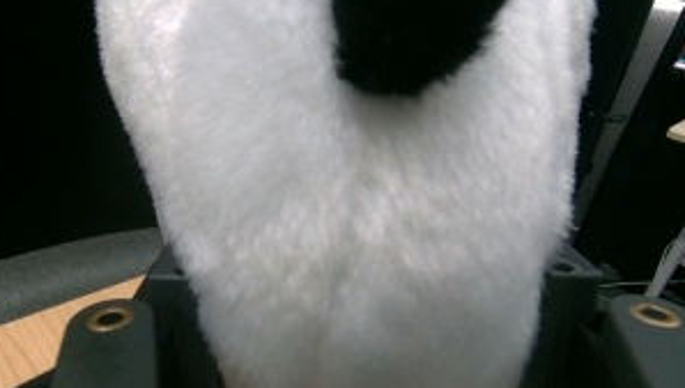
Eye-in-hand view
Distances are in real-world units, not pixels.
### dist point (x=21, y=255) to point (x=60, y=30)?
0.69 metres

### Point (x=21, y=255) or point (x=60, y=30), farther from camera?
Point (x=21, y=255)

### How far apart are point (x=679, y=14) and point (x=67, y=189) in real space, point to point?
1.87 metres

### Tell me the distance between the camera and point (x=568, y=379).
0.08 metres

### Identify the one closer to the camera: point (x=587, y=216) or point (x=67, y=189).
Point (x=67, y=189)

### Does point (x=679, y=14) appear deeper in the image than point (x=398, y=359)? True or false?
True

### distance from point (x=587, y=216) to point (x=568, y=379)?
2.03 metres

